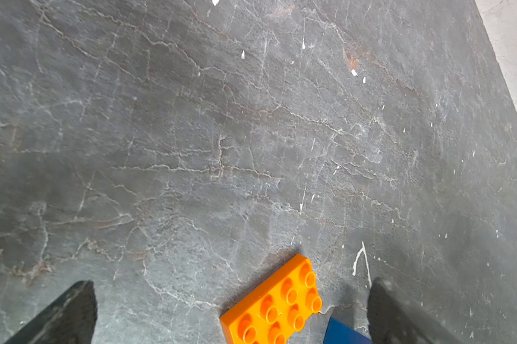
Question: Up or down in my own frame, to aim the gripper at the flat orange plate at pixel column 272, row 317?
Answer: down

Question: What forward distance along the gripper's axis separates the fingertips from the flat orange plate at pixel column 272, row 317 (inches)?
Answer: 1.5 inches

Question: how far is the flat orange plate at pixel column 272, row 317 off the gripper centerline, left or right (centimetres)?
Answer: 2.3 centimetres to the right

